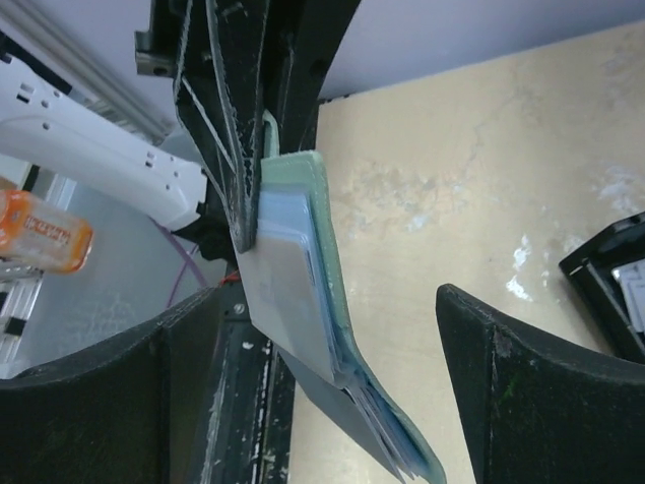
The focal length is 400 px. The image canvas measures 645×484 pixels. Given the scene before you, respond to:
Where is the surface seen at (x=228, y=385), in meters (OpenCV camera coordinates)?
(-0.118, 0.179, 0.495)

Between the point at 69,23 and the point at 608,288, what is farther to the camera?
the point at 69,23

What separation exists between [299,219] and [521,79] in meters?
0.494

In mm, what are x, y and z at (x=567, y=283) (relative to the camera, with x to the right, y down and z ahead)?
(244, 41, 389)

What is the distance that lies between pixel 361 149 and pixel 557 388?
1.711 feet

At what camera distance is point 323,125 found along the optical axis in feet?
2.029

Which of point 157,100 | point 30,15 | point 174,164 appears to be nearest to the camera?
point 174,164

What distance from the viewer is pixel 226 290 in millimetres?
550

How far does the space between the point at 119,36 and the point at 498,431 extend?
70.1cm

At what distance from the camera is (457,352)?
12.4 centimetres

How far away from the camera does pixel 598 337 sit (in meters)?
0.360

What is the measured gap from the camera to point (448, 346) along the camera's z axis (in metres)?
0.132

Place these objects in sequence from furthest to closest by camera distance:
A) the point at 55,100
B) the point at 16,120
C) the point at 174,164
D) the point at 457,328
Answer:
1. the point at 174,164
2. the point at 55,100
3. the point at 16,120
4. the point at 457,328

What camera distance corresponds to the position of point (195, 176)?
428 mm

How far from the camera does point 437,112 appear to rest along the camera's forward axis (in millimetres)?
539

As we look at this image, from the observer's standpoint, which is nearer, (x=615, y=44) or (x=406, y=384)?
(x=406, y=384)

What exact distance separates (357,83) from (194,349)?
23.88 inches

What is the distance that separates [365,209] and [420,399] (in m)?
0.240

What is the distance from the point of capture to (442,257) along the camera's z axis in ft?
1.489

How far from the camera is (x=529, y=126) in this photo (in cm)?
47.4

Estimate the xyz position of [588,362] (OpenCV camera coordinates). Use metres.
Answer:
(0.051, 0.023, 0.074)

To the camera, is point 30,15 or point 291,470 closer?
point 291,470

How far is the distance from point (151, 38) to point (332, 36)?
0.274 ft
